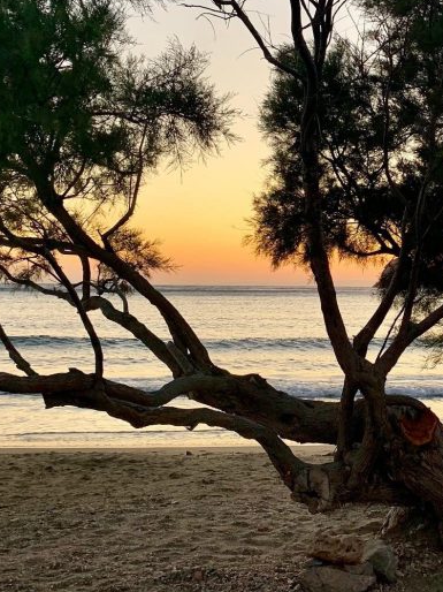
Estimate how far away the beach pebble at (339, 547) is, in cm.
594.9
